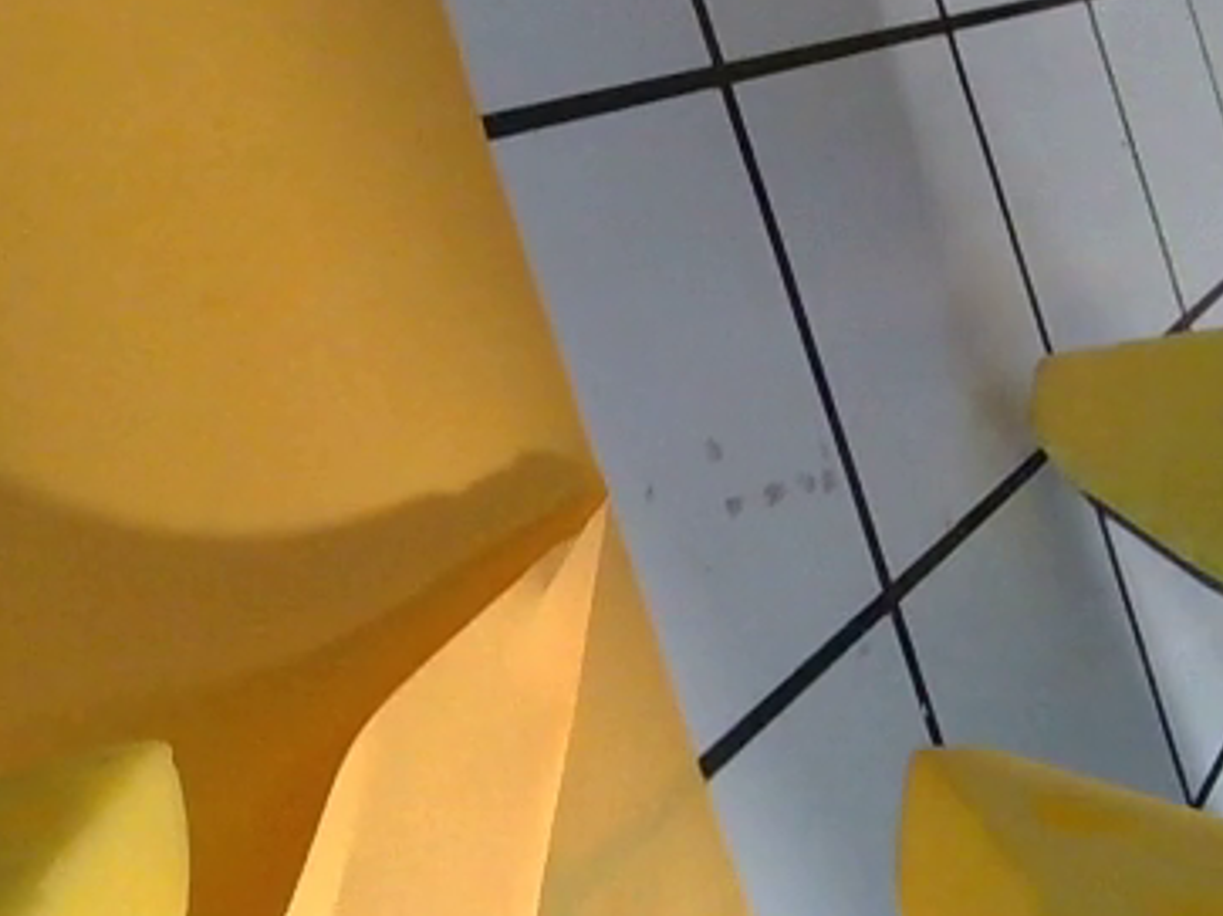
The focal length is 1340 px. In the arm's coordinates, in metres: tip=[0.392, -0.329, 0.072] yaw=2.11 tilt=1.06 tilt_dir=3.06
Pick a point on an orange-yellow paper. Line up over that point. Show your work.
Orange-yellow paper: at (106, 99)
Spot straight below the gripper: (105, 804)
Offset right in the image ~ -0.010 m
Offset up in the image ~ 0.075 m
Image right, in the arm's axes = (cos(yaw), sin(yaw)) = (cos(2.11), sin(2.11)) = (-0.513, 0.858)
Image up, in the arm's axes = (-sin(yaw), cos(yaw)) = (-0.858, -0.513)
Move = offset right * image right + offset up * image up = -0.010 * (-0.513, 0.858) + 0.075 * (-0.858, -0.513) = (-0.059, -0.047) m
Goal = tip + move = (0.392, -0.329) + (-0.059, -0.047) = (0.333, -0.376) m
Distance to move = sqrt((-0.059)**2 + (-0.047)**2) = 0.075 m
Already lined up (within 0.02 m)? 0.075 >= 0.02, so no
